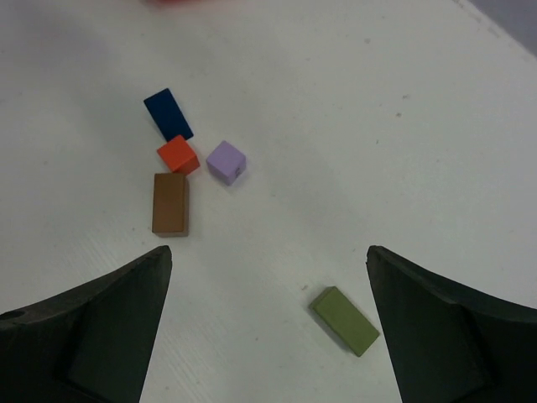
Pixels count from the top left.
**Question:** For the longest reach from an image edge to the brown block seen at (x=170, y=191), should the arm enter from the right or left edge?
**Answer:** right

**Question:** Which image direction, left or right, takes a centred tool toward the brown block seen at (x=170, y=191)?
**Answer:** left

